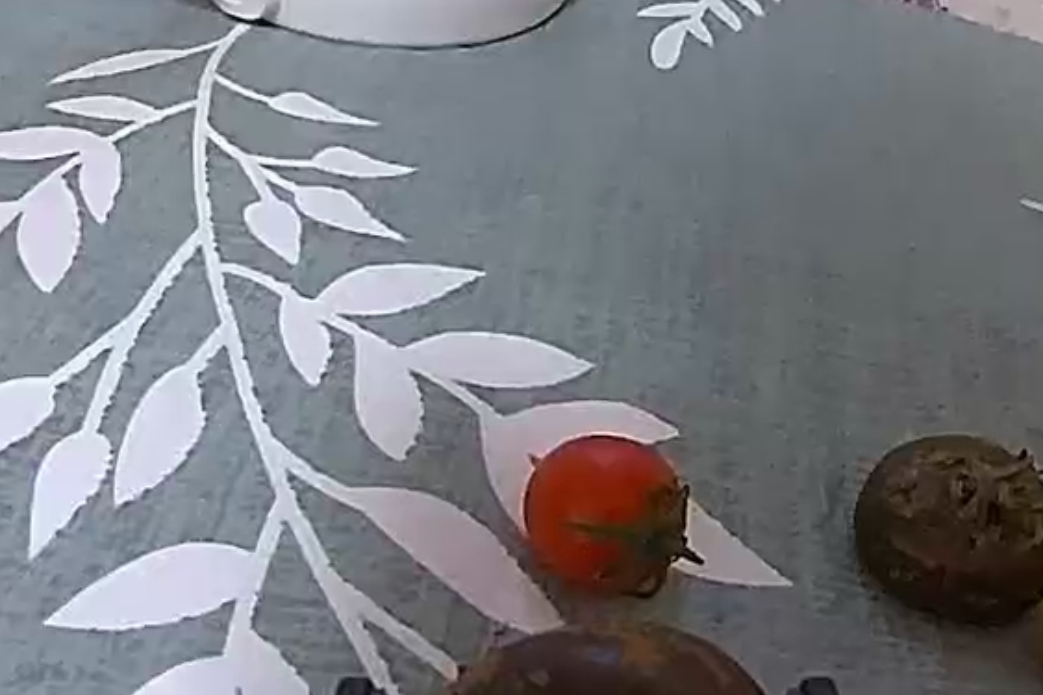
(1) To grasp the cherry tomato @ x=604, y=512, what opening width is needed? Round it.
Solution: 0.03 meters
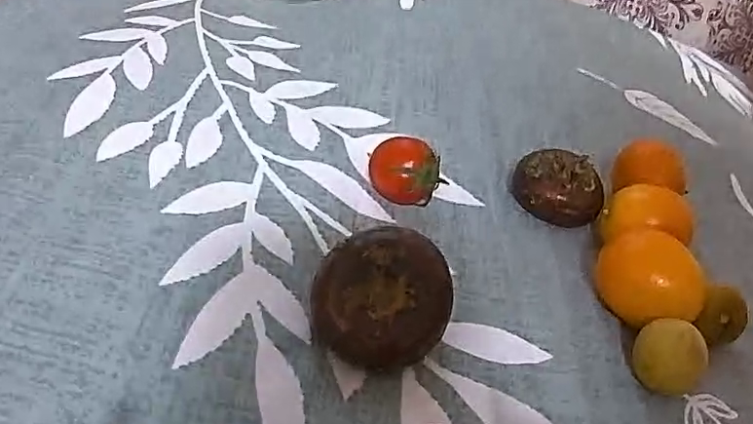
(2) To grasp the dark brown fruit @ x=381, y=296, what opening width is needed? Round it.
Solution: 0.04 meters
